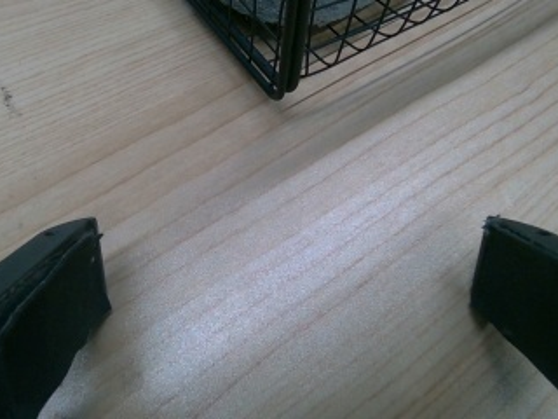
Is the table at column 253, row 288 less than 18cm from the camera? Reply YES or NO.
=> YES.
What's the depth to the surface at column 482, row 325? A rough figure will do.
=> That's 10cm.
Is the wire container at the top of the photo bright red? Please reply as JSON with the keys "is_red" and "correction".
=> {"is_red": false, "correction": "The wire container is black."}
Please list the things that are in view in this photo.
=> A wooden surface, part of a black wire basket and two dark gripper fingers are in view.
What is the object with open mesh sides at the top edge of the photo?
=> It appears to be a wire mesh basket.
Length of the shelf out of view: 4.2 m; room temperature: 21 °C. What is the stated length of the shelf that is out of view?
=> 4.2 m
